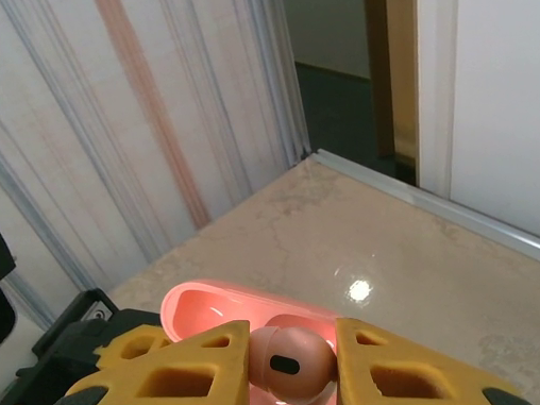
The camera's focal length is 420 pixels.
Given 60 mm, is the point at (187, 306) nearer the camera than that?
No
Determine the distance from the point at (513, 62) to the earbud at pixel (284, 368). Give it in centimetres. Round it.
57 cm
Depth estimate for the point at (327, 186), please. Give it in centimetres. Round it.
75 cm
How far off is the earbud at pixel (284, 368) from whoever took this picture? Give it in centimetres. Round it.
8 cm
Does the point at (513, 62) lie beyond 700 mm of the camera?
No
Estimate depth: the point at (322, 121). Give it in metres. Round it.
2.55 m
